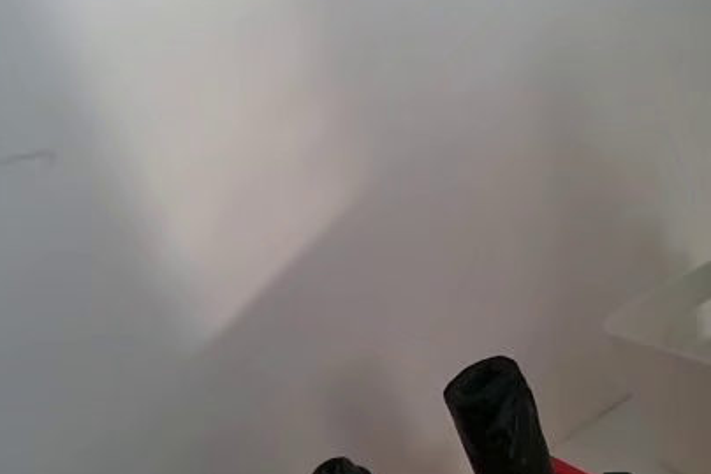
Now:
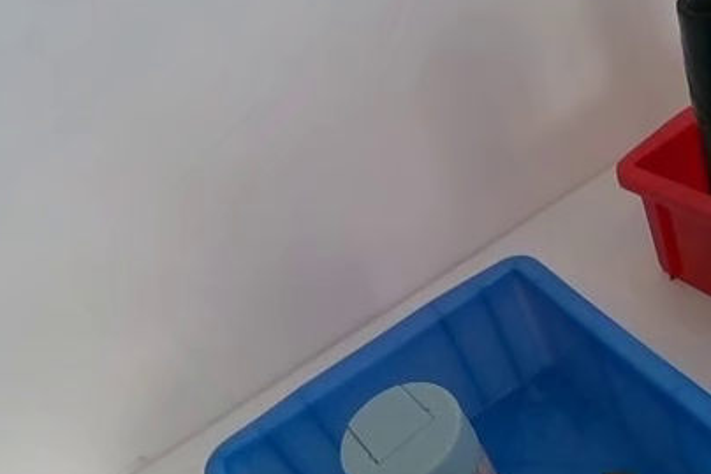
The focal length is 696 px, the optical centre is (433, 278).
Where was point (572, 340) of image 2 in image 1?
out of view
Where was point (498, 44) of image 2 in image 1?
[241, 467]
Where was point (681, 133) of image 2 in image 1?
out of view
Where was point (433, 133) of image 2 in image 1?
out of view
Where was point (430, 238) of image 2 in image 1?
out of view
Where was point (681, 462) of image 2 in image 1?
out of view
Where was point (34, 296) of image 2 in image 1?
out of view
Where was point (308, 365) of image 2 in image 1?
out of view
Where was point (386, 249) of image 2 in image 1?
out of view
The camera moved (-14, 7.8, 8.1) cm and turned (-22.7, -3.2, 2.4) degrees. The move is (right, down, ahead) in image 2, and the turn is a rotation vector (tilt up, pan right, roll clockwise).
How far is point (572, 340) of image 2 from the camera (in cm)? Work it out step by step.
In image 1: out of view, so can't triangulate
Estimated depth ≈ 30.9 cm
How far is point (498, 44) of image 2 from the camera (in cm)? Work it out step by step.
In image 1: (241, 467)
Lens distortion: small
With the camera's turn undone = (241, 467) rotated by (22.7, 3.2, -2.4) degrees = (289, 192)
Parallax in x = 289 - 498 = -209 px
Pixels from centre = 289 - 433 = -144 px
Depth = (focal length · move right - pixels from centre · move ahead) / parallax = (696 · (-14) - (-144) · 8.1) / (-209) = (-9744 - (-1166.4)) / (-209) = -8577.6 / (-209) = 41.0 cm
